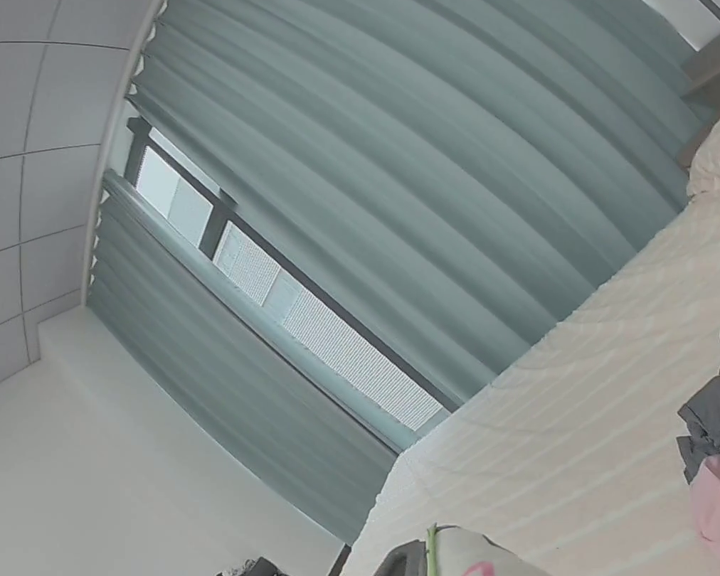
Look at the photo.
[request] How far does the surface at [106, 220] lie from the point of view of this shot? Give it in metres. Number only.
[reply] 2.41
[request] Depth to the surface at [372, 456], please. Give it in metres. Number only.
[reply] 1.94
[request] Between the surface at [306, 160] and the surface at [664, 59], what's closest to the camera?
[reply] surface at [664, 59]
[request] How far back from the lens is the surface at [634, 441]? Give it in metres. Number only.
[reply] 0.40
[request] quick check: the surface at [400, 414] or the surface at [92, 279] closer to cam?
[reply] surface at [400, 414]
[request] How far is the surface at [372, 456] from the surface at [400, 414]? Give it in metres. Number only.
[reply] 0.32
